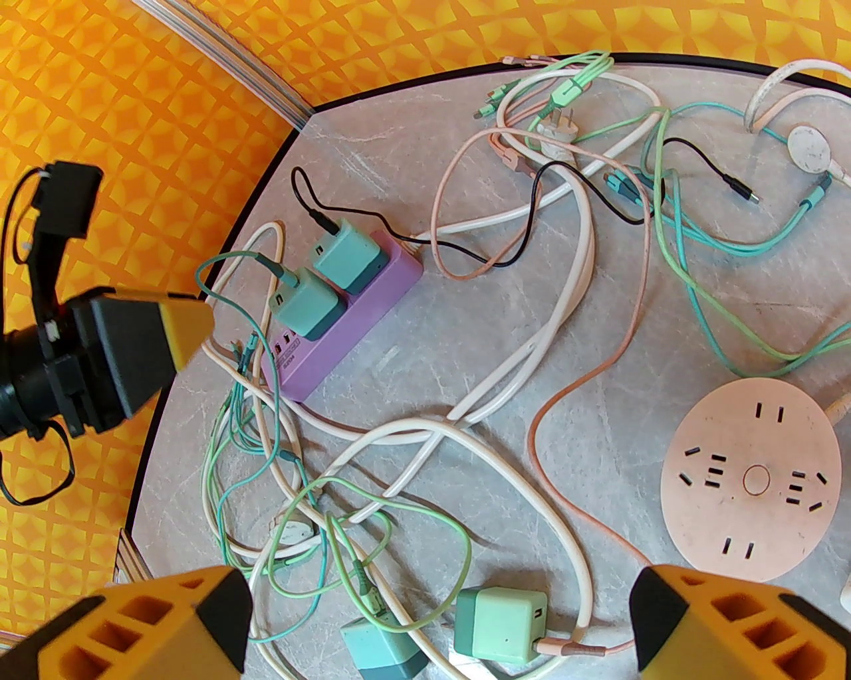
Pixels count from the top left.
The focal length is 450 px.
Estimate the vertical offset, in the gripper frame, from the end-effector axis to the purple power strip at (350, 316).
3.8 cm down.
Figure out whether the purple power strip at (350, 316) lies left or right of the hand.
Left.
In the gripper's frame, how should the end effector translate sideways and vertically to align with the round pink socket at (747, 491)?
14.4 cm right and 4.0 cm down.
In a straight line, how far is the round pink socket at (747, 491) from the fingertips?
Approx. 15.9 cm.
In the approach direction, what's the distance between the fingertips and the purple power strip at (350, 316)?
Approx. 26.2 cm.
